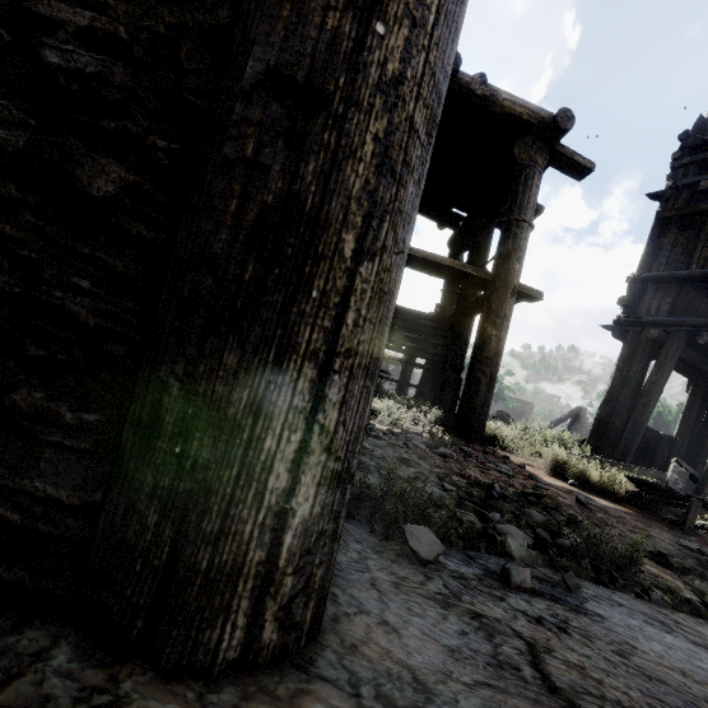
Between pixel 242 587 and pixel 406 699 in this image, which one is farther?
pixel 406 699

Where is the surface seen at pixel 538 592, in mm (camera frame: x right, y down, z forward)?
(766, 1002, 1701)

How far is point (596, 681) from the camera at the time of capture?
106 cm

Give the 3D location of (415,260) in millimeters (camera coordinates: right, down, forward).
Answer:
(975, -1485, 6615)

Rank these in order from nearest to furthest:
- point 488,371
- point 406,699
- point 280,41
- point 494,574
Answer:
point 406,699
point 280,41
point 494,574
point 488,371

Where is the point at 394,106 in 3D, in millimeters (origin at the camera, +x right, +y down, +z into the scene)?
(81, -511, 864)

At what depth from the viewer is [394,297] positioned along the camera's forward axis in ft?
3.14

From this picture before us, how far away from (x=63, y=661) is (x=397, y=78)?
1.26 metres

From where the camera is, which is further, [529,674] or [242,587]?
[529,674]

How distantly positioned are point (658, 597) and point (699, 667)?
883mm

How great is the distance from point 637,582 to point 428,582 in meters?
1.53

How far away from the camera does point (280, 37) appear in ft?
2.75

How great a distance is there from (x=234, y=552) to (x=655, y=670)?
137 cm

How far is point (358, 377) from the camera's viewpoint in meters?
0.86

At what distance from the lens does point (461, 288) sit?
8592 mm

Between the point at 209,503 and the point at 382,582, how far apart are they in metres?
0.90

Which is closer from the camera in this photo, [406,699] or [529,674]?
[406,699]

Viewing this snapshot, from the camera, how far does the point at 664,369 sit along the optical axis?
741cm

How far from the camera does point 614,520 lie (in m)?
3.04

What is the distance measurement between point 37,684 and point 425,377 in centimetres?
1040

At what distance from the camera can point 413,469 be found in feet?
9.14

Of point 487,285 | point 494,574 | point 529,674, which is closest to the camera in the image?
point 529,674

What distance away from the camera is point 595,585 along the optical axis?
6.87 ft
